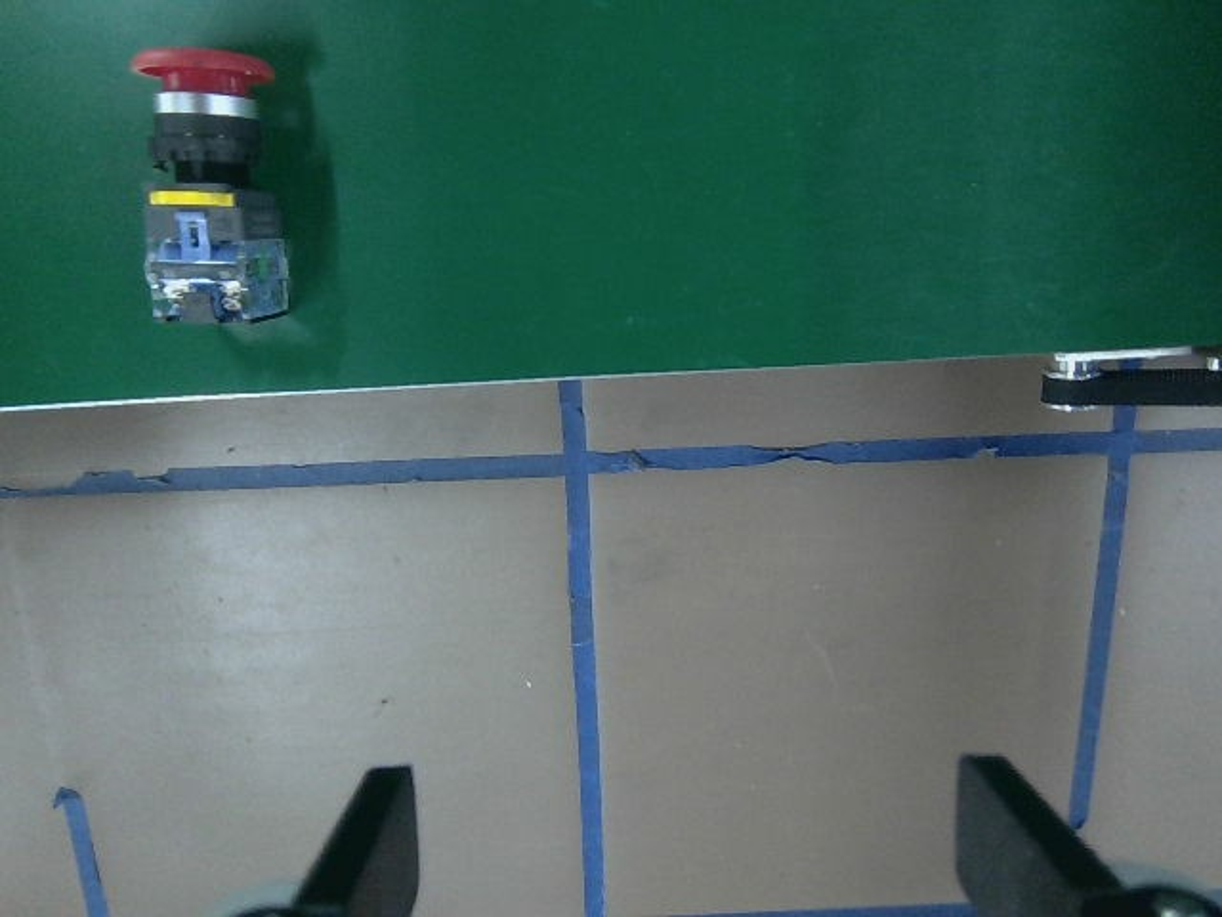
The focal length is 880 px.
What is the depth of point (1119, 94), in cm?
28.0
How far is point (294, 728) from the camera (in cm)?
40.9
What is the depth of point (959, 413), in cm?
37.8
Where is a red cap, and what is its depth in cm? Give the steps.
Position in the image: (184, 67)
Opposite edges: (130, 65), (273, 76)
Size in the image = √((273 − 130)² + (76 − 65)²) = 143 px
Real size ≈ 4.4 cm
Depth = focal length × real size ÷ size in the image = 880 × 4.4 ÷ 143 = 27.1 cm
